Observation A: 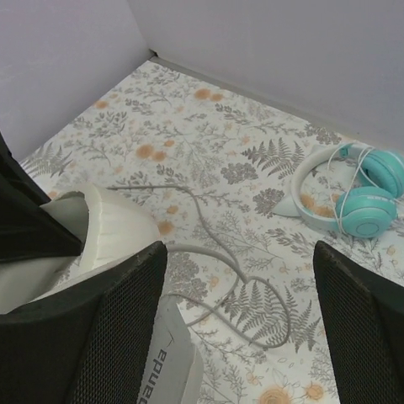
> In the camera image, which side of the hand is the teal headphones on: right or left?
Right
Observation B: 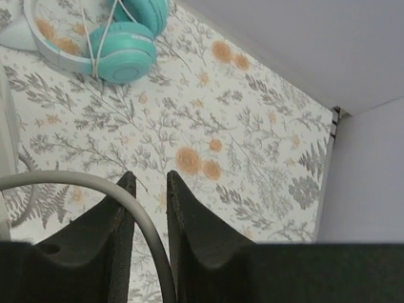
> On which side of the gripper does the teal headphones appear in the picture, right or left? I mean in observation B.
Left
